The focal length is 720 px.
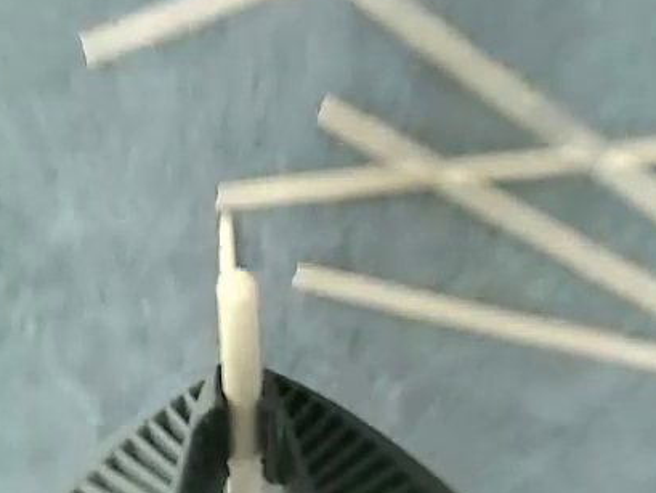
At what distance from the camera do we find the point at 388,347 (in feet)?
0.855

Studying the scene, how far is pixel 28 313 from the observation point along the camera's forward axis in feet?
0.797

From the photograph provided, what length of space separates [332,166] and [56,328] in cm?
11.2

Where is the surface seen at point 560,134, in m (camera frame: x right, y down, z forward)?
(0.085, -0.041, 0.274)

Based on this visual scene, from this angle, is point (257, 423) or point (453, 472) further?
point (453, 472)

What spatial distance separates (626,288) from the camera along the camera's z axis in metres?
0.274

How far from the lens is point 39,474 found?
0.785 ft

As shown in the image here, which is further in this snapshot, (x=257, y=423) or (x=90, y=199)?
(x=90, y=199)

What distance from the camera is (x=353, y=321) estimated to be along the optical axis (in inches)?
10.21

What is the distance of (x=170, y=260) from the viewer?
0.251 metres

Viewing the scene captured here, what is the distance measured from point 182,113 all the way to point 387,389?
4.81 inches

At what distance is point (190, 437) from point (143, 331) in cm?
14.8

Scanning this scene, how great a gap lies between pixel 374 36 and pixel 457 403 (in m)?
0.136

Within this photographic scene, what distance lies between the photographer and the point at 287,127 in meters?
0.260

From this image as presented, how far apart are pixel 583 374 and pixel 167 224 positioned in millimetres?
160

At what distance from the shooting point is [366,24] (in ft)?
0.875

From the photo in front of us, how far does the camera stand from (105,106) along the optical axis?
251 millimetres

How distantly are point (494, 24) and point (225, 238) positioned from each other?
126 millimetres

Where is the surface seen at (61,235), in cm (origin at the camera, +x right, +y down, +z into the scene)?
(-9.2, -0.4, 24.6)

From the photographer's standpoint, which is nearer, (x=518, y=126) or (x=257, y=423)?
(x=257, y=423)

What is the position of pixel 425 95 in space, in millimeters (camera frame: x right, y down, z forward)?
(35, -55, 268)
